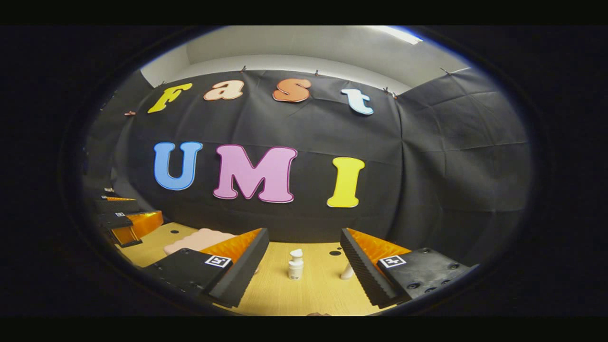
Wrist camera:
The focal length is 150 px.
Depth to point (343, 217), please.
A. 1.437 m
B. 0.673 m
B
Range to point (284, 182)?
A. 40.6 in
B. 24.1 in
B
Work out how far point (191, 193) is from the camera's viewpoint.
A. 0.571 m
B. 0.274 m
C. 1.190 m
A
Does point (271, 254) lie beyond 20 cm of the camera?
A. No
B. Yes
B
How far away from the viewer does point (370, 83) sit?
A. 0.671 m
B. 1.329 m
A
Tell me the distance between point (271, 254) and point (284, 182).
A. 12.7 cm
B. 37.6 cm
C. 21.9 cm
B
